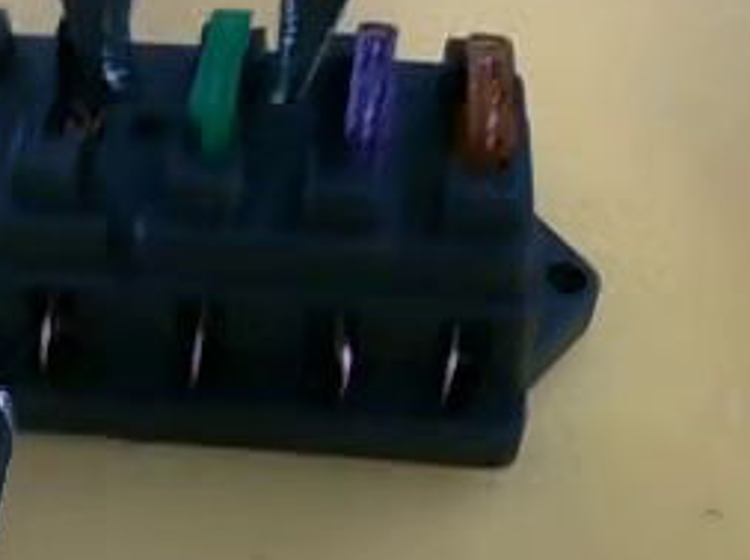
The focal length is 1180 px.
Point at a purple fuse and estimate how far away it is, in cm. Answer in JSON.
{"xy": [372, 75], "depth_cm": 13.6}
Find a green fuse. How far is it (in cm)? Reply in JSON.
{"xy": [226, 31], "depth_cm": 14.2}
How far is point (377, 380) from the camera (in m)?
0.143
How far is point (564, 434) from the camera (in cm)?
15.0
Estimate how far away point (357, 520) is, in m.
0.144
